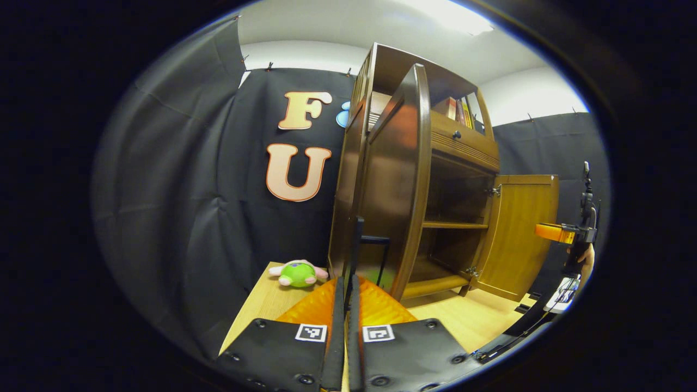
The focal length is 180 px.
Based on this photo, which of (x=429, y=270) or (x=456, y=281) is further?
(x=429, y=270)

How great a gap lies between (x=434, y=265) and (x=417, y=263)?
3.85 inches

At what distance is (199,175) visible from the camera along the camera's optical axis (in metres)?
0.55

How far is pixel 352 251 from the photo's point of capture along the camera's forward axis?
13.0cm

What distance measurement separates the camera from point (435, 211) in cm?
85.6

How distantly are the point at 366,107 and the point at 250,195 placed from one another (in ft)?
2.40

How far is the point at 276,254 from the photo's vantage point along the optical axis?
84.1 cm

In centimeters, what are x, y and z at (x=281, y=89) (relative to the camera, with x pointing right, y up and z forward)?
(-40.0, 75.1, 80.6)

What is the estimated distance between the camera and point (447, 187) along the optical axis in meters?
0.81

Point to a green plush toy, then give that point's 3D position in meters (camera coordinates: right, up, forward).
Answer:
(298, 273), at (-0.179, -0.312, 0.565)

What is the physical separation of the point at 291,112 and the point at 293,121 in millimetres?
74

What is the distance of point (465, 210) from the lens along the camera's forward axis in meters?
0.67

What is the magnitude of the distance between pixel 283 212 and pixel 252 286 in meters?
0.57

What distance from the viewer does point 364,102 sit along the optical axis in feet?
1.39

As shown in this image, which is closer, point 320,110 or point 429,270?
point 429,270

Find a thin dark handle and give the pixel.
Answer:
(373, 256)

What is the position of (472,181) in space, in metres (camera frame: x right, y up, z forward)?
(0.561, 0.090, 0.635)

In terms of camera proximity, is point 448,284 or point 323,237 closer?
point 448,284

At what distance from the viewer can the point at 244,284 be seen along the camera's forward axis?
2.475ft
